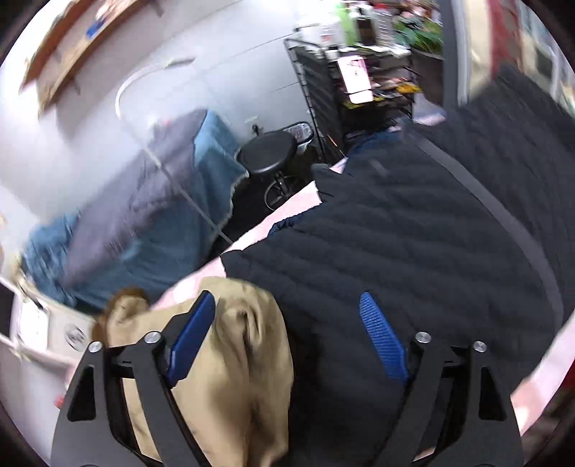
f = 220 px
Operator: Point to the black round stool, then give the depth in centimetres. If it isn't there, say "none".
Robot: (x=268, y=153), 103.6 centimeters
